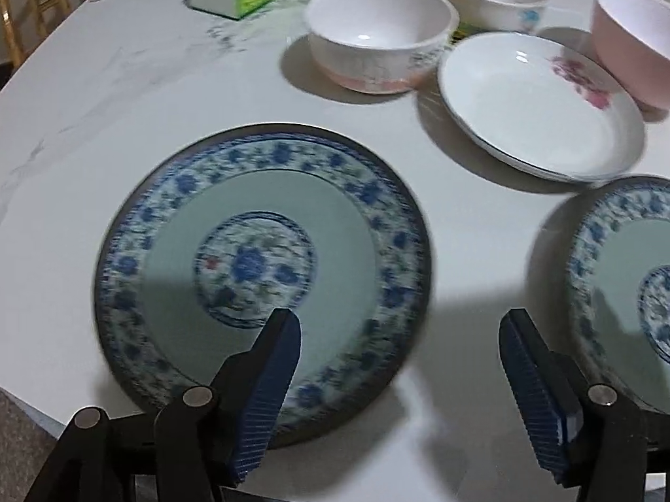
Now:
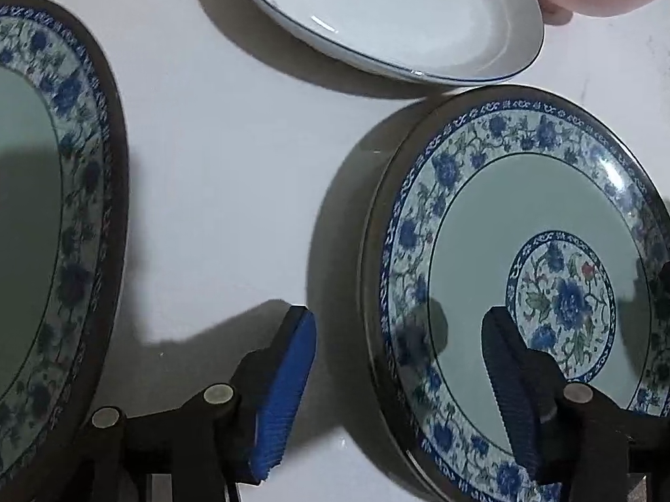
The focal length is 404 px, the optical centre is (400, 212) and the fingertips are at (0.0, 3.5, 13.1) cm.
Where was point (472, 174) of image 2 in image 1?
[611, 234]
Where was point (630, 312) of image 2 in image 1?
out of view
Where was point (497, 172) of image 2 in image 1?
[626, 231]
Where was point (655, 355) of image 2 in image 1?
out of view
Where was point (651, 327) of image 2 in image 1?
out of view
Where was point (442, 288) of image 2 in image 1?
[600, 300]
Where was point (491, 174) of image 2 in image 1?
[623, 233]
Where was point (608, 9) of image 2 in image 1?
out of view
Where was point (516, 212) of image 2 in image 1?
[640, 254]
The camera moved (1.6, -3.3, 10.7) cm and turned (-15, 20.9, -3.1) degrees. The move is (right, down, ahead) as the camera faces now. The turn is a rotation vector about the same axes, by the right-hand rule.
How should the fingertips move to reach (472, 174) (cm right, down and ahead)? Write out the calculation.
Match in image 1: (611, 234)
Lens distortion: too large to triangulate
Depth ≈ 16.2 cm
Right of the camera = (x - centre x) × depth / focal length = (472 - 400) × 16.2 / 404 = 2.9 cm
Down from the camera = (y - centre y) × depth / focal length = (174 - 212) × 16.2 / 404 = -1.5 cm
Offset = (right, down, depth) - fingertips = (2.9, -1.5, 16.2) - (0.0, 3.5, 13.1) = (2.9, -5.0, 3.1) cm
Between the fingers? no
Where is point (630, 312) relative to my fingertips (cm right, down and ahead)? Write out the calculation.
Match in image 1: out of view, so can't triangulate
Depth ≈ 18.4 cm
Right of the camera ≈ 12.2 cm
Down from the camera ≈ 5.3 cm
Offset = (right, down, depth) - fingertips = (12.2, 5.3, 18.4) - (0.0, 3.5, 13.1) = (12.2, 1.8, 5.3) cm
Between the fingers? no
